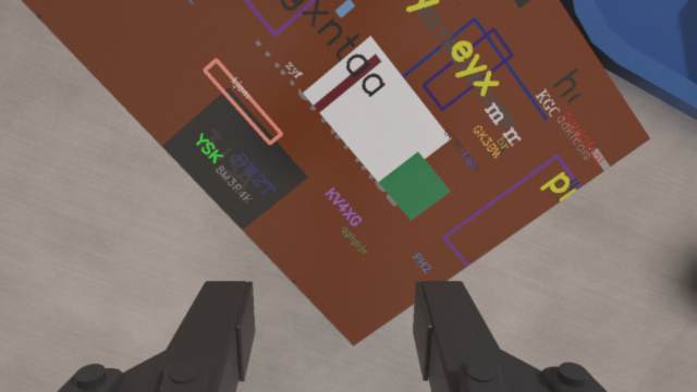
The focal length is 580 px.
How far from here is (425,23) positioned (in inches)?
6.73

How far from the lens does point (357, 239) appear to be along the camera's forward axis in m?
0.195

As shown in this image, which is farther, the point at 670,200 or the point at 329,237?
the point at 670,200

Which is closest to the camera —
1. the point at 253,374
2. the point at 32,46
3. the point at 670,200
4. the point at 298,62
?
the point at 298,62

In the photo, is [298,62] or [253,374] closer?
[298,62]

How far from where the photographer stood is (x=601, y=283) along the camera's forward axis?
247mm

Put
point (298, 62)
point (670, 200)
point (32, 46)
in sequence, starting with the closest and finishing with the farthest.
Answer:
point (298, 62) < point (32, 46) < point (670, 200)

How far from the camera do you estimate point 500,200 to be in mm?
190

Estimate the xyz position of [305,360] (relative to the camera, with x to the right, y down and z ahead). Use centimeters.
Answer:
(-1.9, 7.4, 26.0)

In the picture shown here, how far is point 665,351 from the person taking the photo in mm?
258

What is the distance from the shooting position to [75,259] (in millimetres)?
242

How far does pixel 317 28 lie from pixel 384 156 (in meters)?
0.044

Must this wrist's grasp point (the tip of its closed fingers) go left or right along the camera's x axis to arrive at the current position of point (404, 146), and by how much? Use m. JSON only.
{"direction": "right", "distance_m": 0.021}

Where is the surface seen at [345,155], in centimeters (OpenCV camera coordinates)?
(-0.1, -1.3, 18.5)

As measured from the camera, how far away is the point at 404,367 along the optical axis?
10.27 inches

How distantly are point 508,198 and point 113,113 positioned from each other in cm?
14.9

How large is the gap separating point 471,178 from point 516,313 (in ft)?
0.301

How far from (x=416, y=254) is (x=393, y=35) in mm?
73

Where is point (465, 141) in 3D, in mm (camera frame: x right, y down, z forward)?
(37, -17, 183)

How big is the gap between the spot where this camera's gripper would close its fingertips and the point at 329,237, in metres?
0.066

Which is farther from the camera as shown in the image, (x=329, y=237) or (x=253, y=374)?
(x=253, y=374)

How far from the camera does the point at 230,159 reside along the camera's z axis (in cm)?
18.5

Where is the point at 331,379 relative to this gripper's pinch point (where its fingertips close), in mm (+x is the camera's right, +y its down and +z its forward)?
(-4, 59, 133)

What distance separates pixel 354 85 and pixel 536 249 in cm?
11.5

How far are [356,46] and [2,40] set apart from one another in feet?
0.445

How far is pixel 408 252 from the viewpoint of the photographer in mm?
196

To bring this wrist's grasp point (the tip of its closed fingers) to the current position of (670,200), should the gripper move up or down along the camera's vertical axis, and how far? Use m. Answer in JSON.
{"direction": "up", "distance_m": 0.023}
